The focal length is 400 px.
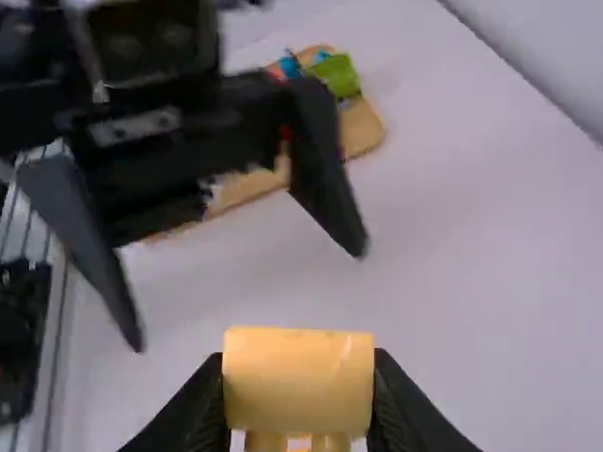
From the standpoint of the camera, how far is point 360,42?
660 mm

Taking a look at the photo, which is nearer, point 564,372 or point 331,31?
point 564,372

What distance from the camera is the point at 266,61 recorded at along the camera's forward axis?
714mm

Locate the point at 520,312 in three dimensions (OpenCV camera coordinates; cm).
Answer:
(20.3, 8.0, 36.5)

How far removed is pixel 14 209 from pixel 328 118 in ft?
2.159

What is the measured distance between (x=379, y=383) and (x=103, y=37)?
13.5 centimetres

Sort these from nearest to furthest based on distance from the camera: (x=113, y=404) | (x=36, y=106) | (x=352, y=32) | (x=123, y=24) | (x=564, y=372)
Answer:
(x=123, y=24) → (x=36, y=106) → (x=564, y=372) → (x=113, y=404) → (x=352, y=32)

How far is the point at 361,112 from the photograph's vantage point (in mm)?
562

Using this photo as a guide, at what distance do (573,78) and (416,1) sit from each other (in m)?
0.322

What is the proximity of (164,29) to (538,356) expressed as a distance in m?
0.373

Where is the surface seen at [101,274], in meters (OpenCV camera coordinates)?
(-0.069, 0.017, 0.136)

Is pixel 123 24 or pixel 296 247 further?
pixel 296 247

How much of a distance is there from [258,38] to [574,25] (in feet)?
1.722

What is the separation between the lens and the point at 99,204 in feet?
0.601

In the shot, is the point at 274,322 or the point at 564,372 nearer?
the point at 564,372

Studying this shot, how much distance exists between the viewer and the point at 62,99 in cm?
21.3

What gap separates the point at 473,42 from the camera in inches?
23.00

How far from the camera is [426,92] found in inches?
21.82

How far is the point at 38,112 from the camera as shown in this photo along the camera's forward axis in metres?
0.214

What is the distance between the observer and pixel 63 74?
211mm

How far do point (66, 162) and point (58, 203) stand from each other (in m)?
0.016

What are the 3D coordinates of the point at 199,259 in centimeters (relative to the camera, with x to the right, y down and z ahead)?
(-13.0, 4.3, 50.5)

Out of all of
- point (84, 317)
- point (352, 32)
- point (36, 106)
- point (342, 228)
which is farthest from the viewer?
point (352, 32)
